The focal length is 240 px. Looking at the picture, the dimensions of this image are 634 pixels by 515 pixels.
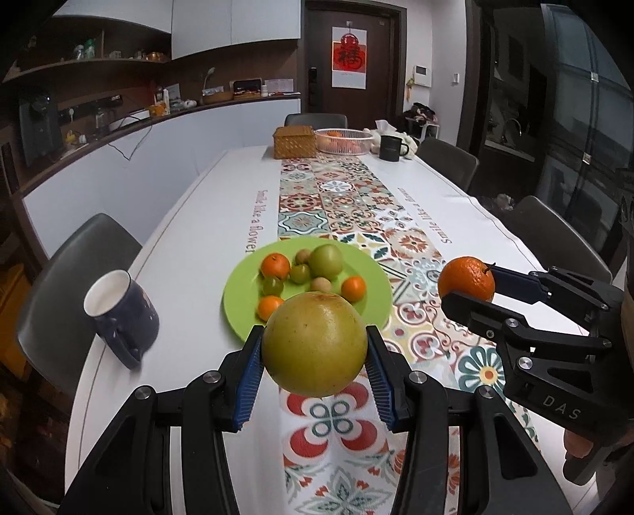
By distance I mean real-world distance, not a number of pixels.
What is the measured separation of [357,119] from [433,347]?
244.7 centimetres

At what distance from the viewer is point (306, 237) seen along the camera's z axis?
0.401 metres

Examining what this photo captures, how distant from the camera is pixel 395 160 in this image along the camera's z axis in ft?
2.821

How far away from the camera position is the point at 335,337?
0.300ft

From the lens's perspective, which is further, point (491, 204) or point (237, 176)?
point (491, 204)

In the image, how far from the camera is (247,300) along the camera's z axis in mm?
307

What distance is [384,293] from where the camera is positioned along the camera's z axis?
1.015ft

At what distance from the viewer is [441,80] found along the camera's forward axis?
4.816 ft

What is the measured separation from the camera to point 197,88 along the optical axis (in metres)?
1.531

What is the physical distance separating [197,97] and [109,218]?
195.7cm

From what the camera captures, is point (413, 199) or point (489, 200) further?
point (489, 200)

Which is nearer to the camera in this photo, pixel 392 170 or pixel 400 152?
pixel 392 170

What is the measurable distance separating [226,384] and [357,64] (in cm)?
260.3

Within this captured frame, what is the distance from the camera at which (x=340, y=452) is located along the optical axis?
0.180 metres

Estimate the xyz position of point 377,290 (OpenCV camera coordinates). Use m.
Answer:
(0.084, 0.029, 0.316)

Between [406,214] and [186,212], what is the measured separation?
0.528 m

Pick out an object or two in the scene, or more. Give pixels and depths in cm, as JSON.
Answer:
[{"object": "green plate", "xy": [369, 273], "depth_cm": 34.2}, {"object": "wicker box", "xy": [294, 142], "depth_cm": 81.0}, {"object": "black mug", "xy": [391, 147], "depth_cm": 82.6}, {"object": "dark blue mug", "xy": [119, 313], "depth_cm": 20.4}, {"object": "large yellow-green round fruit", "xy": [314, 344], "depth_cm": 8.8}]

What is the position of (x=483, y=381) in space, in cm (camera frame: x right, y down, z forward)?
(20.4, 13.6, 21.9)
